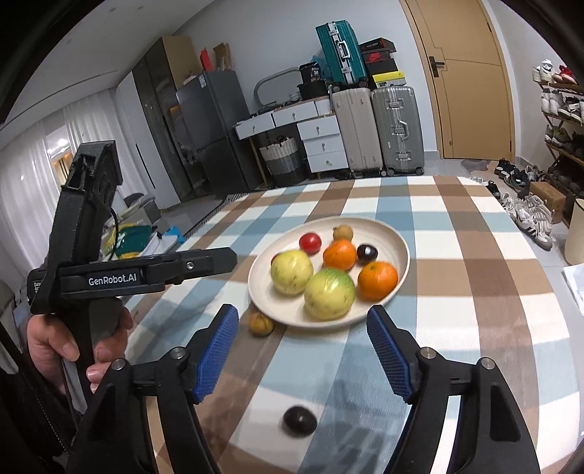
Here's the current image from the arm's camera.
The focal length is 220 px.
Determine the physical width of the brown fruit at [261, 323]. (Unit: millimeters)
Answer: 31 millimeters
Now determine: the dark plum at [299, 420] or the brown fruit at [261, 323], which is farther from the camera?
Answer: The brown fruit
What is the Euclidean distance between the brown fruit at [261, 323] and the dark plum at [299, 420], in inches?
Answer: 4.7 inches
